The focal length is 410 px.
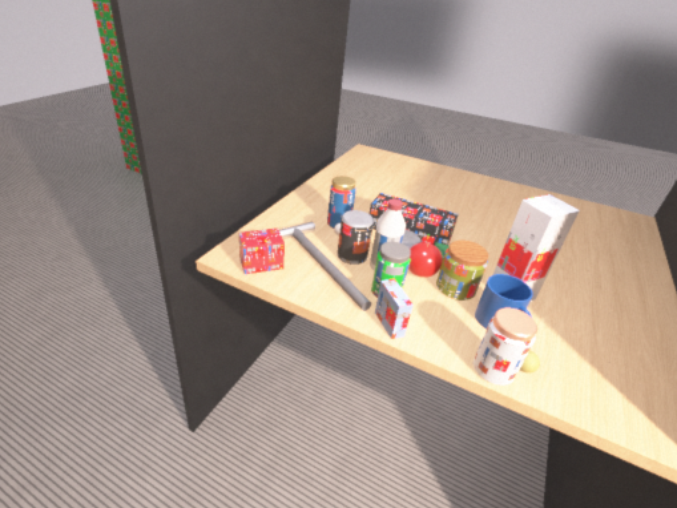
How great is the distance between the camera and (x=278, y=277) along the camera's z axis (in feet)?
3.007

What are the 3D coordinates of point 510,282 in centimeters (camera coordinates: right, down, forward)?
(34.5, 5.7, 86.7)

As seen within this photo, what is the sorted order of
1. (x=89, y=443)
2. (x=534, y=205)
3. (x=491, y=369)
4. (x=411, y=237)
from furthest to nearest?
1. (x=89, y=443)
2. (x=411, y=237)
3. (x=534, y=205)
4. (x=491, y=369)

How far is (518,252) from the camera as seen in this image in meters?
0.870

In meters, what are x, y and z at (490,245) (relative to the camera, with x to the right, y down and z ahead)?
(0.394, -0.023, 1.115)

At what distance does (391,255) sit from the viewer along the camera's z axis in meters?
0.823

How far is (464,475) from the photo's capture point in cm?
140.9

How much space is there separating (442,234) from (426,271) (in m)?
0.159

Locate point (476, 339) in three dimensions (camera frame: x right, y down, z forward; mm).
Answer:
(266, 166, 826)

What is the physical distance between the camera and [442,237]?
1052mm

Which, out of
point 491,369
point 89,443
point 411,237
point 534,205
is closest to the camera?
point 491,369

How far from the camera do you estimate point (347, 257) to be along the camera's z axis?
0.969m

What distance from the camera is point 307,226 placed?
1058mm

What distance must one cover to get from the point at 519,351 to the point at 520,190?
34.23 inches

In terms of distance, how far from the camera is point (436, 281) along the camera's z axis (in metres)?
0.946

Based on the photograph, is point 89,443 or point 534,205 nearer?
point 534,205

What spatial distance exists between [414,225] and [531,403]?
0.490 metres

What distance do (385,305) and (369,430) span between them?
0.871 meters

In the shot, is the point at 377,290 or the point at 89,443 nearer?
the point at 377,290

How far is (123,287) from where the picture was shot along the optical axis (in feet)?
6.386

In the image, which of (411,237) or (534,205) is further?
(411,237)

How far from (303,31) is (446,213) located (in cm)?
68.1

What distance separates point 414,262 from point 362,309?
6.83 inches
